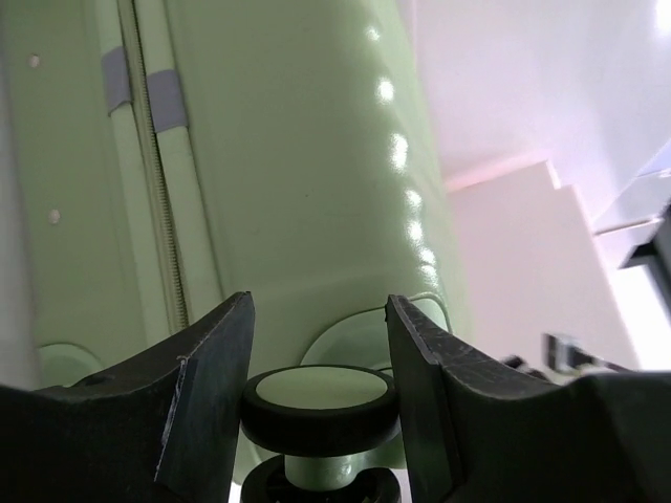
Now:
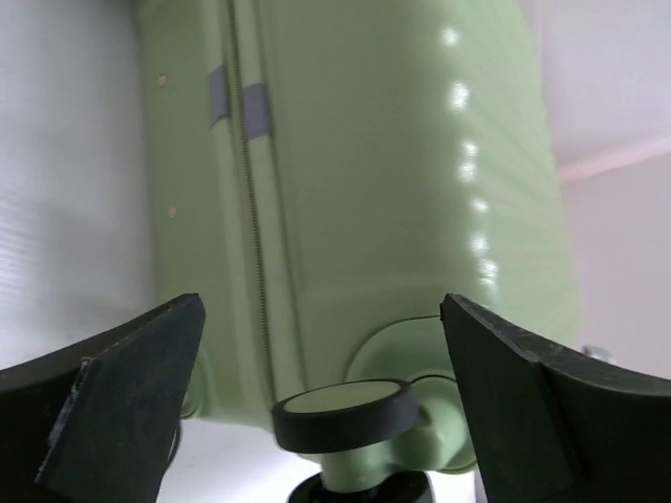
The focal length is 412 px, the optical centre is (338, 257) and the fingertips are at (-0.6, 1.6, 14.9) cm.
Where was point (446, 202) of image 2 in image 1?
[384, 192]
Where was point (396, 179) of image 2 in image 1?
[333, 170]
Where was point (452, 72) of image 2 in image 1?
[379, 69]
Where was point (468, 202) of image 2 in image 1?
[404, 192]
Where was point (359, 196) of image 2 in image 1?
[292, 189]
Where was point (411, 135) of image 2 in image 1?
[346, 126]
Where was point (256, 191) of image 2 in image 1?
[169, 187]
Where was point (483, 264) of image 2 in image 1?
[425, 252]
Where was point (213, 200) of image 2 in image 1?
[112, 199]
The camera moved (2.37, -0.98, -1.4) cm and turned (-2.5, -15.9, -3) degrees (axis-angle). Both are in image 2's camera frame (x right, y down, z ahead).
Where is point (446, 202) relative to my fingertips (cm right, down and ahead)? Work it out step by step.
In image 1: (384, 192)
Lens distortion: small
With the camera's turn undone = (384, 192) rotated by (2.5, 15.9, 3) degrees = (512, 174)
Parallax in x = 512 − 446 = 66 px
Pixels from centre = 512 − 338 = 174 px
Depth = (focal length × move right − pixels from centre × move ahead) ÷ parallax = (412 × 2.37 − 174 × (-1.4)) ÷ 66 = (976.44 − (-243.6)) ÷ 66 = 1220.04 ÷ 66 = 18.5 cm
Right of the camera = (x − centre x) × depth ÷ focal length = (446 − 338) × 18.5 ÷ 412 = 4.8 cm
Down from the camera = (y − centre y) × depth ÷ focal length = (202 − 257) × 18.5 ÷ 412 = -2.5 cm
From the fingertips = (right, down, depth) − fingertips = (4.8, -2.5, 18.5) − (-0.6, 1.6, 14.9) = (5.4, -4.1, 3.6) cm
Is that point where the fingertips would close? no
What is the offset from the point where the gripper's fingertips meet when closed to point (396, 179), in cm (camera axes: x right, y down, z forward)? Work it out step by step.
In image 1: (333, 170)
Lens distortion: small
With the camera's turn undone = (333, 170) rotated by (2.5, 15.9, 3) degrees = (456, 150)
Parallax in x = 456 − 396 = 60 px
Pixels from centre = 456 − 338 = 118 px
Depth = (focal length × move right − pixels from centre × move ahead) ÷ parallax = (412 × 2.37 − 118 × (-1.4)) ÷ 60 = (976.44 − (-165.2)) ÷ 60 = 1141.64 ÷ 60 = 19.0 cm
Right of the camera = (x − centre x) × depth ÷ focal length = (396 − 338) × 19.0 ÷ 412 = 2.7 cm
Down from the camera = (y − centre y) × depth ÷ focal length = (179 − 257) × 19.0 ÷ 412 = -3.6 cm
From the fingertips = (right, down, depth) − fingertips = (2.7, -3.6, 19.0) − (-0.6, 1.6, 14.9) = (3.3, -5.2, 4.1) cm
Is that point where the fingertips would close? no
